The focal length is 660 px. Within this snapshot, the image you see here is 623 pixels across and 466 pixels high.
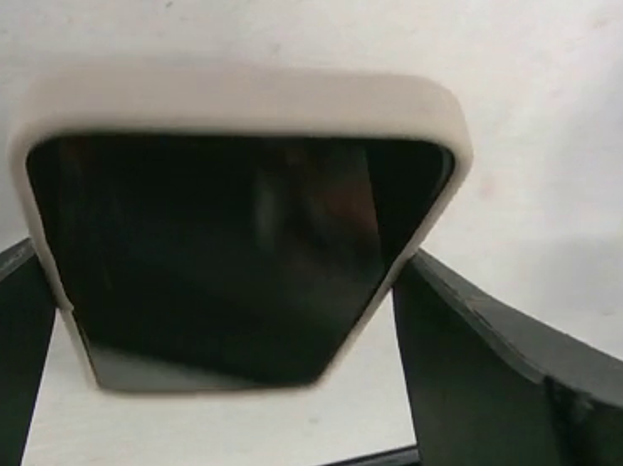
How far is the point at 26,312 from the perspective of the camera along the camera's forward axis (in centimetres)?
12.3

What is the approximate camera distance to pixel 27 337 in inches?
4.91

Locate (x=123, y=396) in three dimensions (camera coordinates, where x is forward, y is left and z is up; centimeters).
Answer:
(22.7, 6.5, -5.6)

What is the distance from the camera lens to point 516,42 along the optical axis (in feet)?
0.83

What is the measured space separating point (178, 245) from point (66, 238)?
2.1 centimetres

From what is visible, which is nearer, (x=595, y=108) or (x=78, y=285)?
(x=78, y=285)

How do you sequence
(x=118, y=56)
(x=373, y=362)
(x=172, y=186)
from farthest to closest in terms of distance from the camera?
1. (x=373, y=362)
2. (x=118, y=56)
3. (x=172, y=186)

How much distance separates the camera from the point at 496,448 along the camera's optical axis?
0.301ft

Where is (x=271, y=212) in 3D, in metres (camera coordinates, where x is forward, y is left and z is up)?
(0.121, 0.008, 0.004)

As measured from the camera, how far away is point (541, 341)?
0.314 ft

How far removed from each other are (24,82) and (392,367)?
19.2cm

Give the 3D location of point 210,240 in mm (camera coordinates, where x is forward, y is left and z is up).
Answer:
(125, 19, -1)

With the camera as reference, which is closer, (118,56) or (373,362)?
(118,56)

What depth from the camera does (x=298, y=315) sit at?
156 millimetres

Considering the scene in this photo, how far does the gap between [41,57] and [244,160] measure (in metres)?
0.10

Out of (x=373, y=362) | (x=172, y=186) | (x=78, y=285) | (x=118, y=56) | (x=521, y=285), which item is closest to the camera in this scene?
(x=172, y=186)

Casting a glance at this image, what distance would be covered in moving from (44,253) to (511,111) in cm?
20.1

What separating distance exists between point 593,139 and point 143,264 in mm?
234

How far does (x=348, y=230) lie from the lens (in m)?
0.13

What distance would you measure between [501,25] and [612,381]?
19.5 cm

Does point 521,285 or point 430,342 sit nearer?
point 430,342

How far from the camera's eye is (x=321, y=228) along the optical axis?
0.419ft

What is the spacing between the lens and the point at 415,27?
0.23m
